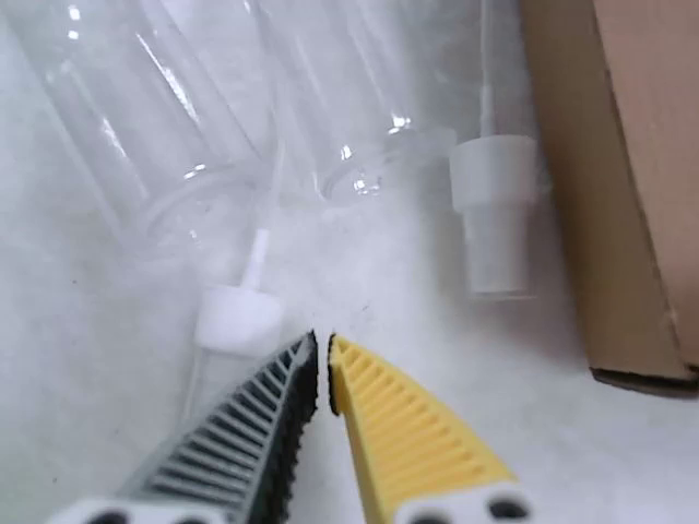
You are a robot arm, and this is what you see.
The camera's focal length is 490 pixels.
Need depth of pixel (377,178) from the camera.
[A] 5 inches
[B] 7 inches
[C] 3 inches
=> B
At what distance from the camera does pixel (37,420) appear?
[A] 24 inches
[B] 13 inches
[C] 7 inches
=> C
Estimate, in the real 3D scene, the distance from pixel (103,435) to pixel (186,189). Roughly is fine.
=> 4 inches.
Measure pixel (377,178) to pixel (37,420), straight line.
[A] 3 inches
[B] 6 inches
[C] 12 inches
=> B
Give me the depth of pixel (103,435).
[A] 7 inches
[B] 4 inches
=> A
